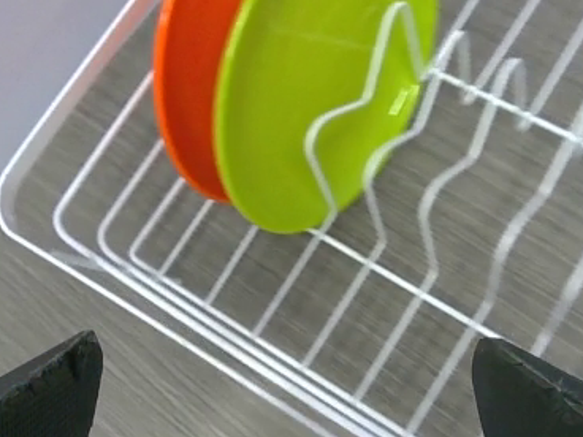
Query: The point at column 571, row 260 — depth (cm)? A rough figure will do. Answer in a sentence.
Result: Looking through the camera, the point at column 571, row 260 is about 32 centimetres away.
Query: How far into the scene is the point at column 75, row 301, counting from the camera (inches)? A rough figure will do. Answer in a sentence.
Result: Seen from the camera, the point at column 75, row 301 lies at a depth of 14 inches.
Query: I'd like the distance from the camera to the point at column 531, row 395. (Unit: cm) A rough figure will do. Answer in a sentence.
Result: The point at column 531, row 395 has a depth from the camera of 11 centimetres.
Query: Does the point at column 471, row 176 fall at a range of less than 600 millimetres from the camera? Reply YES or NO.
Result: YES
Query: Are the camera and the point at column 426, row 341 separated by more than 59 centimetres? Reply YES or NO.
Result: NO
